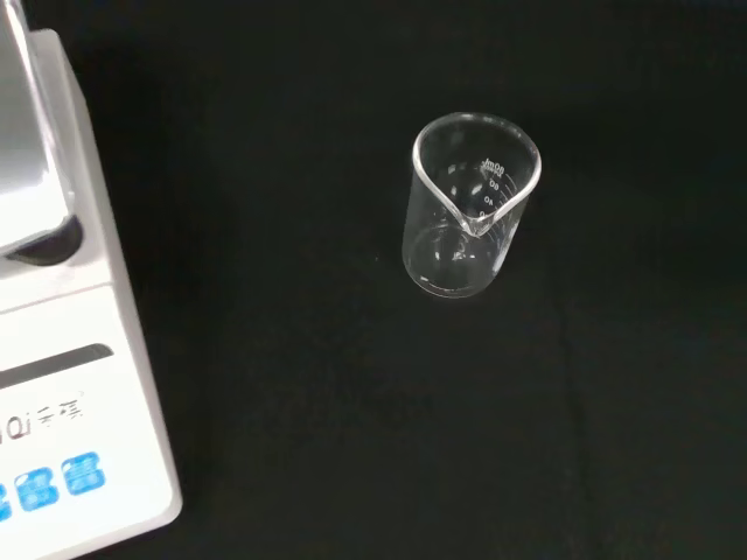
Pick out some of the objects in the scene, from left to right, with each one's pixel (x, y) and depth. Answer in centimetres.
white digital scale: [86, 463], 25.7 cm
clear glass beaker: [474, 175], 33.1 cm

